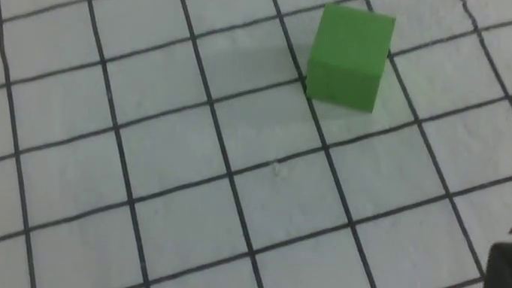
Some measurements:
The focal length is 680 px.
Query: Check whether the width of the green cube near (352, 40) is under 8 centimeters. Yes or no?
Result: yes
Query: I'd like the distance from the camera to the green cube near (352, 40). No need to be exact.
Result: about 31 centimeters
